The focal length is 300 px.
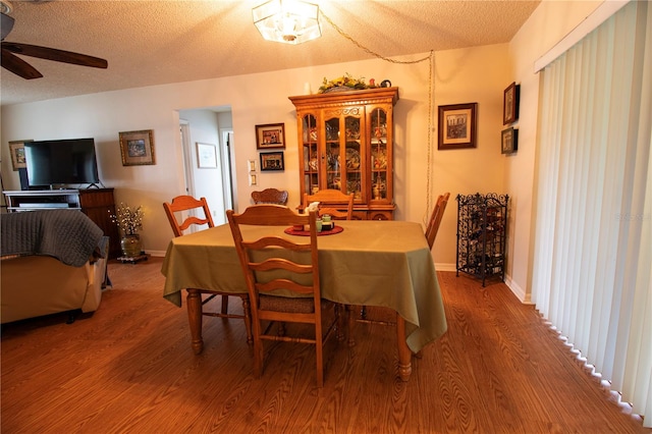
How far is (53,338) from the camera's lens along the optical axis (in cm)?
222

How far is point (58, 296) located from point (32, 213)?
69 cm

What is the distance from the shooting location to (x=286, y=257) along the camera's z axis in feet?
5.16

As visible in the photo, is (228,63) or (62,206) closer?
(228,63)

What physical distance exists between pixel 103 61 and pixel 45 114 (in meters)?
3.69

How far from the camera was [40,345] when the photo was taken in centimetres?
213

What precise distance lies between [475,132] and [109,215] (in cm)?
496

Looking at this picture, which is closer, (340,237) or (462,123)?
(340,237)

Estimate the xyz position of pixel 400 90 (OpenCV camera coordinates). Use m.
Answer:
(0.82, -1.38, 3.31)

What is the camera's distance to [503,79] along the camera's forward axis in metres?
3.07

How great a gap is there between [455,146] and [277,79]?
2208 mm

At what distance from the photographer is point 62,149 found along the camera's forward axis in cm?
429

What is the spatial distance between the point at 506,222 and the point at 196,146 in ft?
14.9

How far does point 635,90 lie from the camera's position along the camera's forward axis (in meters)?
1.37

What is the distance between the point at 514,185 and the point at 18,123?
695cm

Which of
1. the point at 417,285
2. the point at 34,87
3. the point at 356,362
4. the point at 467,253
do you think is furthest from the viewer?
the point at 34,87

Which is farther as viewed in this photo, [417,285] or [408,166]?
[408,166]

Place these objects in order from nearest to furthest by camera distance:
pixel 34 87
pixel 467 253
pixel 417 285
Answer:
pixel 417 285 < pixel 467 253 < pixel 34 87

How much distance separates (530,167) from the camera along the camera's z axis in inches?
97.0

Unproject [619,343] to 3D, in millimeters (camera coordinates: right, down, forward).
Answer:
(1416, 611, 1464)

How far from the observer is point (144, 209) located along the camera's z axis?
4480 mm

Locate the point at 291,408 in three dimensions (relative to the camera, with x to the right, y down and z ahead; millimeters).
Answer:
(-166, 929, 1478)

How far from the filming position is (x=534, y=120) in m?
2.37
